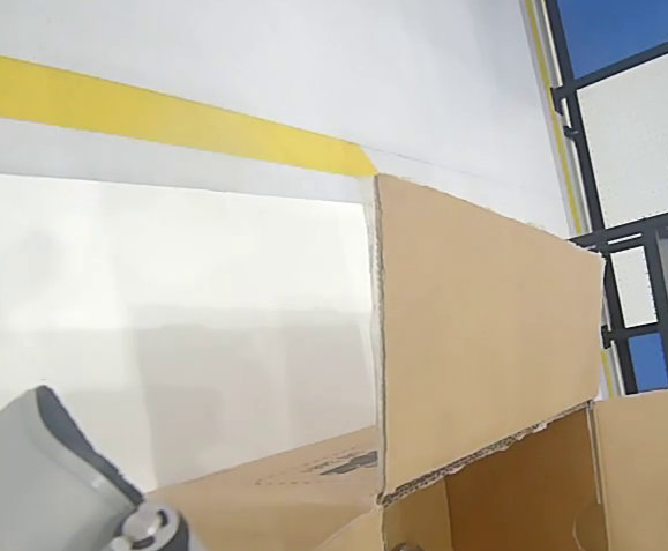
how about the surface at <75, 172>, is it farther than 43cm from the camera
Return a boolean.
true
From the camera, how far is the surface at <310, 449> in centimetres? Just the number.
35.9
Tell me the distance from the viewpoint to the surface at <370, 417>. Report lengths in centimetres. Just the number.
45.6
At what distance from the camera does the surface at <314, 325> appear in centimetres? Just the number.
43.5
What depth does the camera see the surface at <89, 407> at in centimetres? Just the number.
30.0
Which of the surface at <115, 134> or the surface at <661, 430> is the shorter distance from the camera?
surface at <661, 430>
